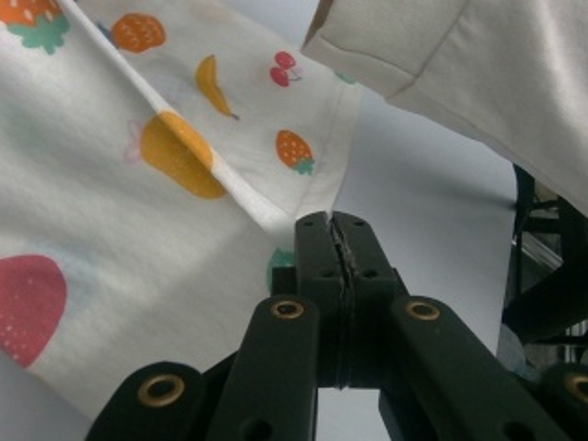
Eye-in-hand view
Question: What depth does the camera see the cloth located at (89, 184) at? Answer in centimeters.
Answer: 16.3 centimeters.

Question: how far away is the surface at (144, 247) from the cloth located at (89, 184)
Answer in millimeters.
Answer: 34 millimeters

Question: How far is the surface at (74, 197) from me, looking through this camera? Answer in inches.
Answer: 6.2 inches or so.

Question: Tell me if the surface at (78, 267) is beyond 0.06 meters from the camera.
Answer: yep

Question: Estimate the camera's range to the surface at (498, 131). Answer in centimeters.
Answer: Somewhere near 18.6 centimeters.

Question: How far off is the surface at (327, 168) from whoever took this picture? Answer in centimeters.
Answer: 22.8 centimeters.

